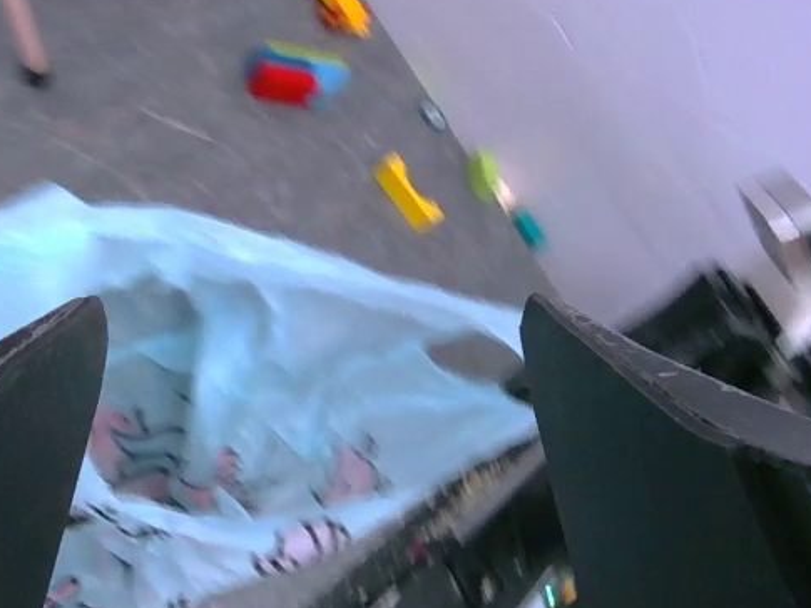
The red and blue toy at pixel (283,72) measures 5.7 cm across.
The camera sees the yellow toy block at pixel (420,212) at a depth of 75.5 cm.
